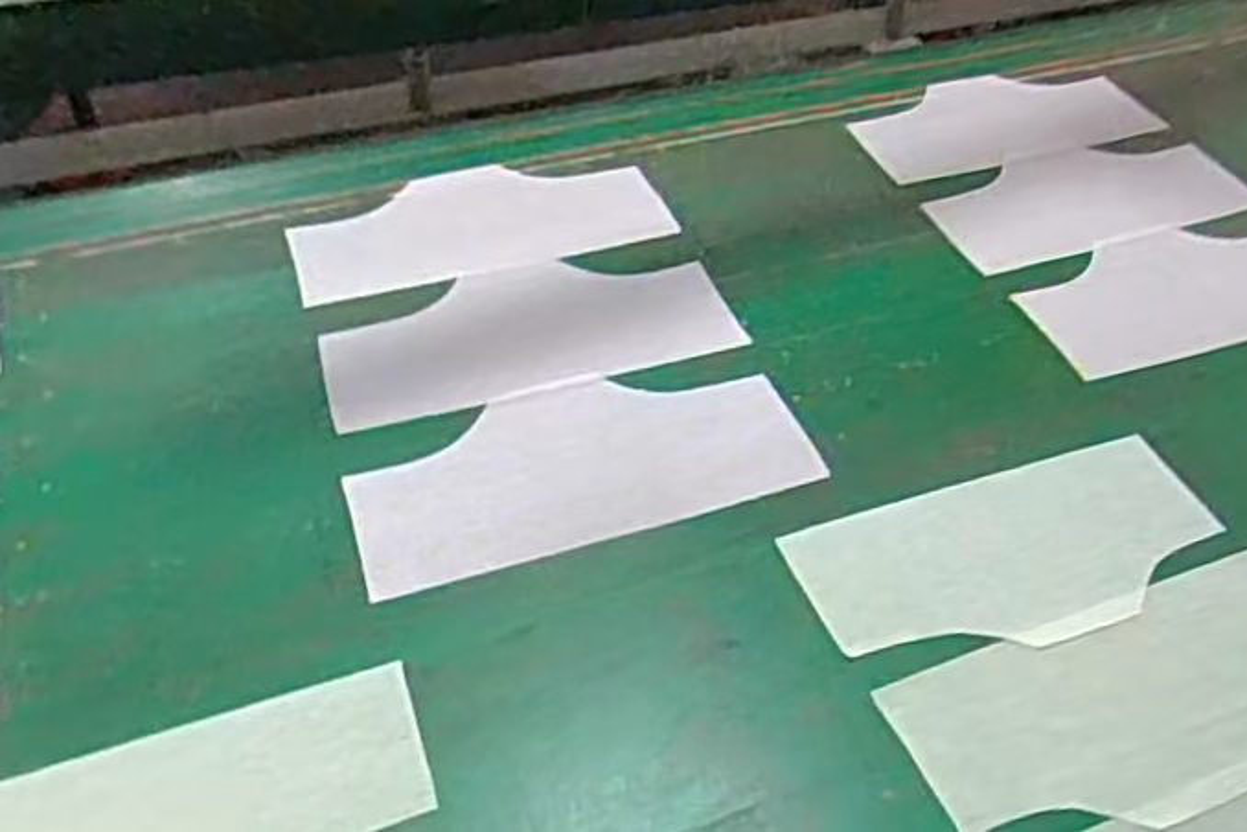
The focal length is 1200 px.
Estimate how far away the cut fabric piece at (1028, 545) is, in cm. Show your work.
Opposite edges: (819, 617), (1208, 507)
Physical size ≈ 25.9 cm
Size in pixels = √((1208 − 819)² + (617 − 507)²) = 404 px
Distance = focal length × physical size ÷ size in pixels = 1200 × 25.9 ÷ 404 = 76.9 cm
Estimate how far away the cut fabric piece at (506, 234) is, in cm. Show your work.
Opposite edges: (292, 259), (655, 189)
Physical size ≈ 31.6 cm
Size in pixels = √((655 − 292)² + (259 − 189)²) = 370 px
Distance = focal length × physical size ÷ size in pixels = 1200 × 31.6 ÷ 370 = 102.5 cm
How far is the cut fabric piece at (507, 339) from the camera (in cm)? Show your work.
Opposite edges: (322, 376), (714, 288)
Physical size ≈ 30.9 cm
Size in pixels = √((714 − 322)² + (376 − 288)²) = 402 px
Distance = focal length × physical size ÷ size in pixels = 1200 × 30.9 ÷ 402 = 92.2 cm
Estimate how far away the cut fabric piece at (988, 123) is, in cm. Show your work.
Opposite edges: (859, 146), (1127, 92)
Physical size ≈ 27.4 cm
Size in pixels = √((1127 − 859)² + (146 − 92)²) = 273 px
Distance = focal length × physical size ÷ size in pixels = 1200 × 27.4 ÷ 273 = 120.4 cm
